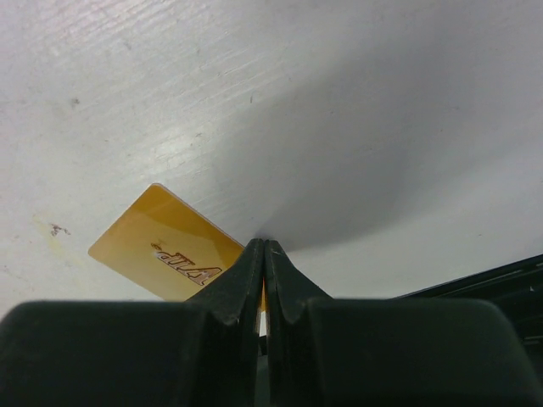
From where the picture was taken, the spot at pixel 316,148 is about 0.123 metres away.
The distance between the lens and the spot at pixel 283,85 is 0.111 metres.
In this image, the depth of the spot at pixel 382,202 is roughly 0.137 metres.
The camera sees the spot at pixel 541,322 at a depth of 0.163 metres.
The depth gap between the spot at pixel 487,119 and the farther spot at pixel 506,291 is 0.049 metres.
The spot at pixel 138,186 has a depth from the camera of 0.131 metres.
